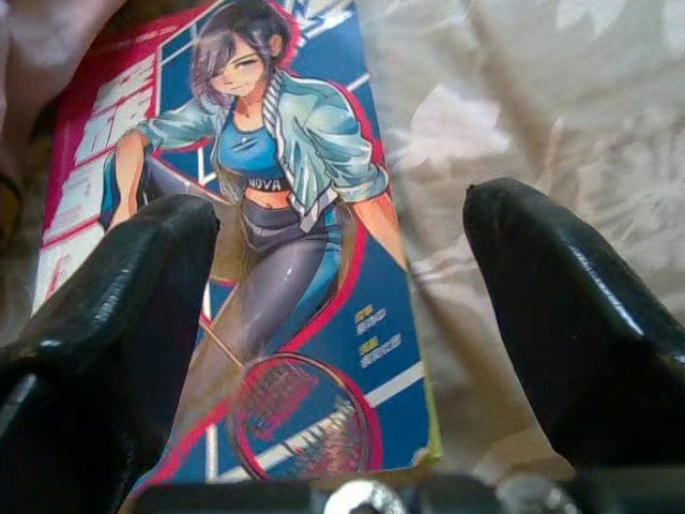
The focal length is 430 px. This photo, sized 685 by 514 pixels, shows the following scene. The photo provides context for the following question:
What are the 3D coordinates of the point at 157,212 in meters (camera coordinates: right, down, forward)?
(-0.032, -0.007, 0.075)

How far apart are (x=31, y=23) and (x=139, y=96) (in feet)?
0.154

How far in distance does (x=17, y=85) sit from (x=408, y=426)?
19.8 cm

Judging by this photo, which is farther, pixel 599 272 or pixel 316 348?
pixel 316 348

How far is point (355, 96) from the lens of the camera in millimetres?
168

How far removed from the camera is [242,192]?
6.45 inches

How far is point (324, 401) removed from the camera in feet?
0.434

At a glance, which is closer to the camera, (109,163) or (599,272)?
(599,272)

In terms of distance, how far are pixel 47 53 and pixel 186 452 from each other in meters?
0.169

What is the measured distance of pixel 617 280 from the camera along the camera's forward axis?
0.060 m

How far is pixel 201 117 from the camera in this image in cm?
17.9

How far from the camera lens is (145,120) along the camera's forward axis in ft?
0.607

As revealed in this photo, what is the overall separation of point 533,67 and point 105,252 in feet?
0.575

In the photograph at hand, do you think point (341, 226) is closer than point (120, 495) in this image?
No

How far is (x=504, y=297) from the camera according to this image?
3.39 inches

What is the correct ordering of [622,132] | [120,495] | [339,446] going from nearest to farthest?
[120,495] → [339,446] → [622,132]

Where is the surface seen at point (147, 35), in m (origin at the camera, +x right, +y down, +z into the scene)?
(-0.090, -0.101, 0.201)

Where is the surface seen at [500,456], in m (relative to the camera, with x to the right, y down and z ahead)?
(0.055, 0.070, 0.145)

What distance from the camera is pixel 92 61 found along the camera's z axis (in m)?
0.202

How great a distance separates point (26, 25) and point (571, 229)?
21.4 cm

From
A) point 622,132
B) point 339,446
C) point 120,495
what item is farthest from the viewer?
point 622,132

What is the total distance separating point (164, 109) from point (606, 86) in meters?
0.181

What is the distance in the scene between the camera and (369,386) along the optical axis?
13.0 centimetres
